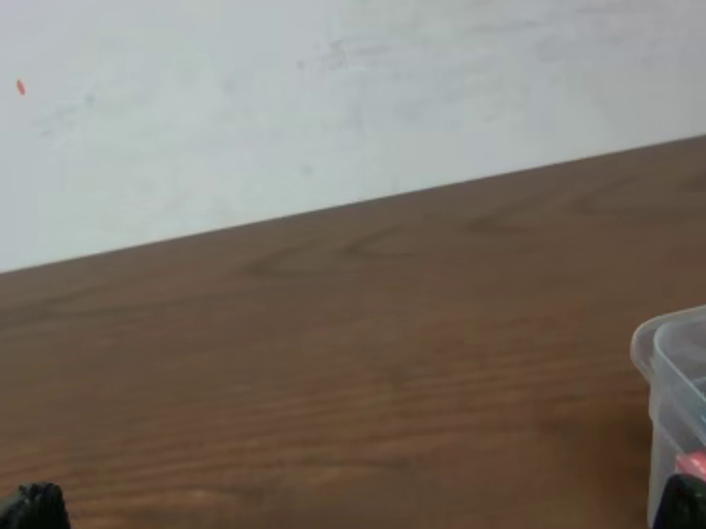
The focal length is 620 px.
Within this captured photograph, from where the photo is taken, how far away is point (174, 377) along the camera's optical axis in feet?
1.380

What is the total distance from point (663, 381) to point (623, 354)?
0.161 m

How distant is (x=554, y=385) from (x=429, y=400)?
0.073 m

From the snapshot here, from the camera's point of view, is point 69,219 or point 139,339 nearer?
point 139,339

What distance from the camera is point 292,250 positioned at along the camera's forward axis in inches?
22.16

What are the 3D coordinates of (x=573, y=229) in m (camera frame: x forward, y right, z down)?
(0.512, 0.182, -0.029)

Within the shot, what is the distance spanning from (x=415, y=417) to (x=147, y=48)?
0.385 meters

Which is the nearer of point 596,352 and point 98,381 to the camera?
point 596,352

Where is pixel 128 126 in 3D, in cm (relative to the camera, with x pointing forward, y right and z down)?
(55.6, -20.1, -12.3)

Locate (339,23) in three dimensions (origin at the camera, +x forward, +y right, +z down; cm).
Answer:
(53.5, -1.1, -20.4)

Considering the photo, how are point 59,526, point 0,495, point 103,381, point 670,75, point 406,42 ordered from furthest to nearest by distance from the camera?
1. point 670,75
2. point 406,42
3. point 103,381
4. point 0,495
5. point 59,526

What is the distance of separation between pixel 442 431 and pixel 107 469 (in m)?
0.195

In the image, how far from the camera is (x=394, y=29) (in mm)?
542

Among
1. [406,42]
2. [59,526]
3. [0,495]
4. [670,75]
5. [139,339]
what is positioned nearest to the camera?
[59,526]

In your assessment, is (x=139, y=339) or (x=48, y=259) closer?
(x=139, y=339)

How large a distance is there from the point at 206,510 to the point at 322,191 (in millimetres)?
357

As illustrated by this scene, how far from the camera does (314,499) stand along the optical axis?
31.0cm

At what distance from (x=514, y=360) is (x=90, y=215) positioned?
425 millimetres

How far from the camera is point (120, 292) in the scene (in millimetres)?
545

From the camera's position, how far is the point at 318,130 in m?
0.577

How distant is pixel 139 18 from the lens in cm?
51.6

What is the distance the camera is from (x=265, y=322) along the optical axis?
0.464m

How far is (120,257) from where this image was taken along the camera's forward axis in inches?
23.87
